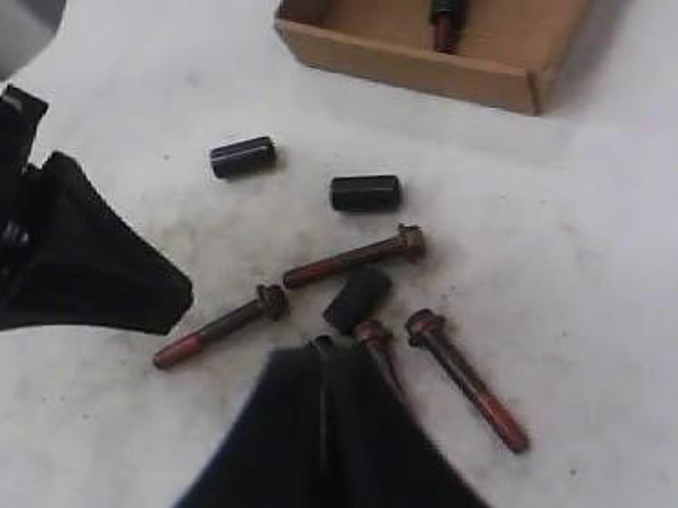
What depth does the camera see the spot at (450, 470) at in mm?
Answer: ~90 mm.
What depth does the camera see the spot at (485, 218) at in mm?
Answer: ~443 mm.
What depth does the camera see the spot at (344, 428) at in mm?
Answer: ~96 mm.
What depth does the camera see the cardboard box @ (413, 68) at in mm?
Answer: ~462 mm.
